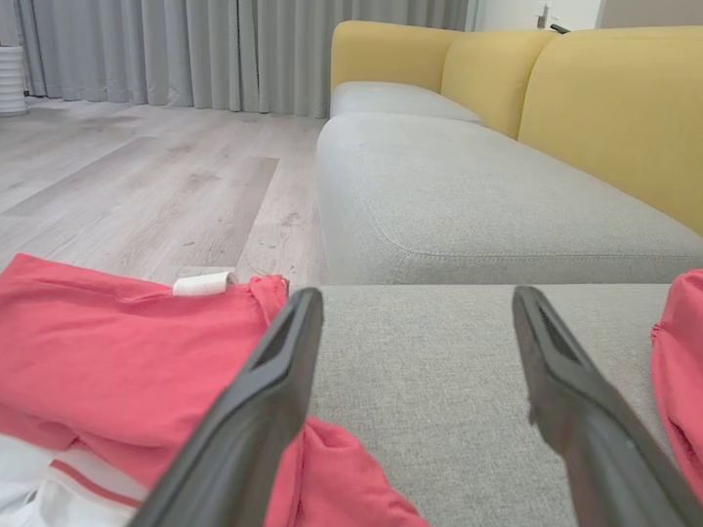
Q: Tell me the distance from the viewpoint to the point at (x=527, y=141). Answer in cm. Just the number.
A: 149.9
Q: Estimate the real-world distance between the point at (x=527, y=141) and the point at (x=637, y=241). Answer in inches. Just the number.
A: 37.7
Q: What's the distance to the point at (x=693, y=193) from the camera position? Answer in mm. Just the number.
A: 774
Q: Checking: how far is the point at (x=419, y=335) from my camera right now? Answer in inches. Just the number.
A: 13.1
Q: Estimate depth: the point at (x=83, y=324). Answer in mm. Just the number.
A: 223
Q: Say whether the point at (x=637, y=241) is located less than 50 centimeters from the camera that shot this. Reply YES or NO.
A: NO
